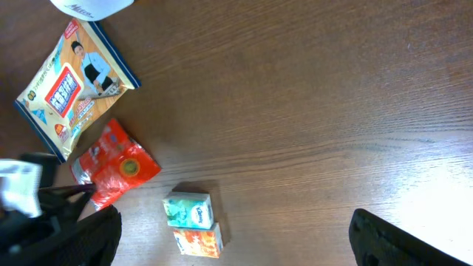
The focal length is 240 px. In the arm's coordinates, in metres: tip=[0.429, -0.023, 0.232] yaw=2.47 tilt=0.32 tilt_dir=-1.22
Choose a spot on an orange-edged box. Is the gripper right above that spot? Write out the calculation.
Orange-edged box: at (199, 242)
Going straight down, the gripper lands at: (284, 113)
Error right in the picture ~ -0.119 m
Error up in the picture ~ -0.213 m
Picture right, in the arm's axes = (cos(yaw), sin(yaw)) = (cos(2.47), sin(2.47)) = (-0.783, 0.622)
Picture up, in the arm's axes = (-sin(yaw), cos(yaw)) = (-0.622, -0.783)
Move = error right * picture right + error up * picture up = -0.119 * (-0.783, 0.622) + (-0.213) * (-0.622, -0.783) = (0.226, 0.093) m
New position = tip + move = (0.429, -0.023) + (0.226, 0.093) = (0.655, 0.070) m
Distance to move = sqrt(0.226**2 + 0.093**2) = 0.244 m
Lined up (within 0.02 m)? 0.244 >= 0.02, so no
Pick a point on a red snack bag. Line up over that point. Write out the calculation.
Red snack bag: at (115, 165)
Going straight down, the gripper lands at: (284, 113)
Error right in the picture ~ -0.259 m
Error up in the picture ~ -0.095 m
Picture right, in the arm's axes = (cos(yaw), sin(yaw)) = (cos(2.47), sin(2.47)) = (-0.783, 0.622)
Picture up, in the arm's axes = (-sin(yaw), cos(yaw)) = (-0.622, -0.783)
Move = error right * picture right + error up * picture up = -0.259 * (-0.783, 0.622) + (-0.095) * (-0.622, -0.783) = (0.262, -0.087) m
New position = tip + move = (0.429, -0.023) + (0.262, -0.087) = (0.691, -0.110) m
Distance to move = sqrt(0.262**2 + (-0.087)**2) = 0.276 m
Lined up before moving (within 0.02 m)? 0.276 >= 0.02, so no
